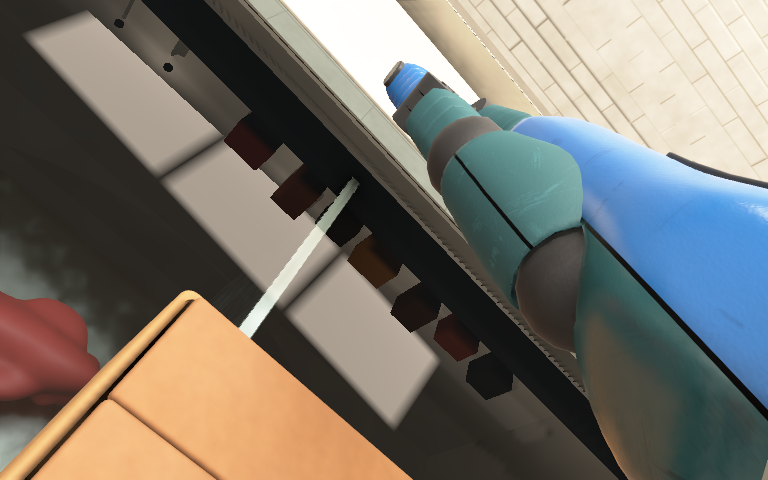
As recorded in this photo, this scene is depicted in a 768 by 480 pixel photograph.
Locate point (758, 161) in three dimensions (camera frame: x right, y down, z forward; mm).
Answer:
(1704, -357, 2299)

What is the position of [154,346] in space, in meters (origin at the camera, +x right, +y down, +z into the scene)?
(-0.071, 0.033, 0.156)

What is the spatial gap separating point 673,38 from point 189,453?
253.3 cm

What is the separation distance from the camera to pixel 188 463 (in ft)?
0.478

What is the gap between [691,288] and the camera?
0.061m

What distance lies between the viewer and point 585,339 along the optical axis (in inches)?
2.90

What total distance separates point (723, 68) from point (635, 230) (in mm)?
2604

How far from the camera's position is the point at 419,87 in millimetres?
146

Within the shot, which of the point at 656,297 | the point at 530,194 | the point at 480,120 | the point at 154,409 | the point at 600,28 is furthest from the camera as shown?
the point at 600,28

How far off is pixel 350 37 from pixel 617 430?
1.715ft

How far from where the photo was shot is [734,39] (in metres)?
2.076

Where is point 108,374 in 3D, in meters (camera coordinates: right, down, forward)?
(-0.081, 0.040, 0.149)

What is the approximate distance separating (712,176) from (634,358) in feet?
0.119

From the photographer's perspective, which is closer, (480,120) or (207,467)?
(480,120)

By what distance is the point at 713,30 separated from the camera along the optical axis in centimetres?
207.9

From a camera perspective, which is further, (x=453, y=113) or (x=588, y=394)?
(x=453, y=113)

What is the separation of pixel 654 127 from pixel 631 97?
7.28 inches

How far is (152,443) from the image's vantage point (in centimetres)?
14.2

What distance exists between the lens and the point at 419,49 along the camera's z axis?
655 mm

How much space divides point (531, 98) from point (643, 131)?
1.914 metres

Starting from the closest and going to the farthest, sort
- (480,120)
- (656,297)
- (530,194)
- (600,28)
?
(656,297)
(530,194)
(480,120)
(600,28)

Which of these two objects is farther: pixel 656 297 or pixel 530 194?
pixel 530 194

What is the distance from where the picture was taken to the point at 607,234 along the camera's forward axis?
7.5 centimetres
